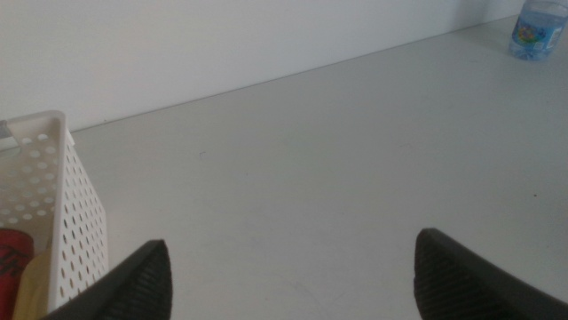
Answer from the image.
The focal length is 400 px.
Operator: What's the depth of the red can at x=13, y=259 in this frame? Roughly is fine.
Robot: 38 centimetres.
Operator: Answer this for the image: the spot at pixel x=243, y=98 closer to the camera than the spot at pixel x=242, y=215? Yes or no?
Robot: No.
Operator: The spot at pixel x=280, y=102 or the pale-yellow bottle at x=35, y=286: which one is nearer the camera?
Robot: The pale-yellow bottle at x=35, y=286.
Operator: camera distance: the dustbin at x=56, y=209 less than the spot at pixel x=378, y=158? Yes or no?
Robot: Yes.
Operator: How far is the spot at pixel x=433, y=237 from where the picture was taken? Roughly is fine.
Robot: 11 centimetres.
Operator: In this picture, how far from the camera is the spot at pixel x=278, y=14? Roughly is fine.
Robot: 59 centimetres.
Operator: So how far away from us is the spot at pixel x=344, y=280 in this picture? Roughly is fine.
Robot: 41 centimetres.
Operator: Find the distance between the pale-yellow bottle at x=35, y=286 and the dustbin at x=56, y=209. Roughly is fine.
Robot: 9 centimetres.
